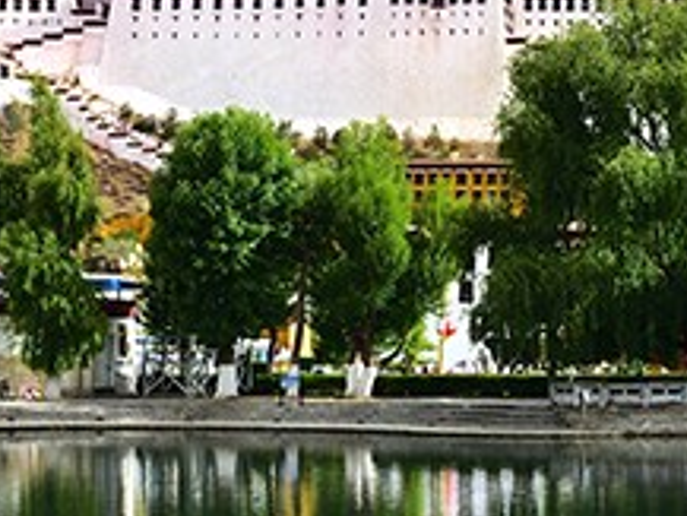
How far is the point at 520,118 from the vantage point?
65585mm

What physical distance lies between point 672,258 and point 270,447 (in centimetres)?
1194

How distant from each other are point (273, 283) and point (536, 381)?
1024cm

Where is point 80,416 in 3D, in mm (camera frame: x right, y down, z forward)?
(-8162, 4993, 72897)

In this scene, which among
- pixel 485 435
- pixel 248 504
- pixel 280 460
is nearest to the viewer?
pixel 248 504

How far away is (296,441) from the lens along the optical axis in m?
64.6

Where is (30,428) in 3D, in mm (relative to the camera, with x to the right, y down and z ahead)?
(-9541, 5287, 71617)

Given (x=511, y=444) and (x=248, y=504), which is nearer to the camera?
(x=248, y=504)

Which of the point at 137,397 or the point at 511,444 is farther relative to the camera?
the point at 137,397

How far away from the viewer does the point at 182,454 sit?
2278 inches

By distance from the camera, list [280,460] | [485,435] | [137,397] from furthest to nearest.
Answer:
[137,397]
[485,435]
[280,460]

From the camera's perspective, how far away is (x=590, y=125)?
6524 centimetres

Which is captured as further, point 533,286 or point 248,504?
point 533,286

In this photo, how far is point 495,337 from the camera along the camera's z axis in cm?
6438

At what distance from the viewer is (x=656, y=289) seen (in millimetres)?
62281

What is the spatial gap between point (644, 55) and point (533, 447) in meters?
12.6

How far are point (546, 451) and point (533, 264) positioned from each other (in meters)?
6.79

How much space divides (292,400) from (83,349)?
27.0 ft

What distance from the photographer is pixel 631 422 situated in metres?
63.3

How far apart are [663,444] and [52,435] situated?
64.2ft

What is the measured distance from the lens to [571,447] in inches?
2333

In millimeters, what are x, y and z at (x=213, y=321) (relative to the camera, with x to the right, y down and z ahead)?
(-4150, 2067, 74851)

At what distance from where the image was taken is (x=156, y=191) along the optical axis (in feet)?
249
